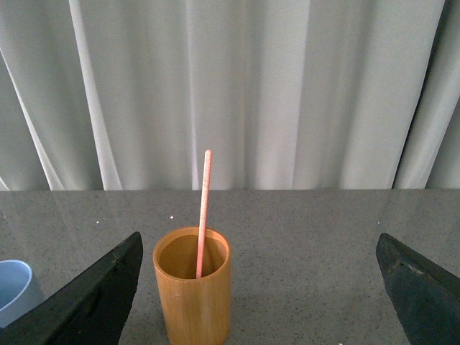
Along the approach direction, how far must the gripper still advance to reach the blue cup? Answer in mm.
110

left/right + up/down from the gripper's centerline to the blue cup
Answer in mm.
left: 218, down: 177

